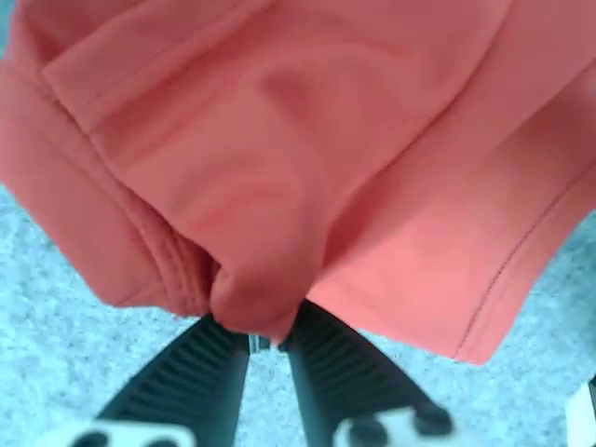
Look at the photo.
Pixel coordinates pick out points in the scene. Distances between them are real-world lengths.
pixel (22, 433) to pixel (180, 415) straight line:
15.6 centimetres.
depth at pixel (22, 433):
18.7 centimetres.
pixel (339, 344) distance from lens:
10.2 centimetres.
range to pixel (5, 385):
17.5 centimetres.
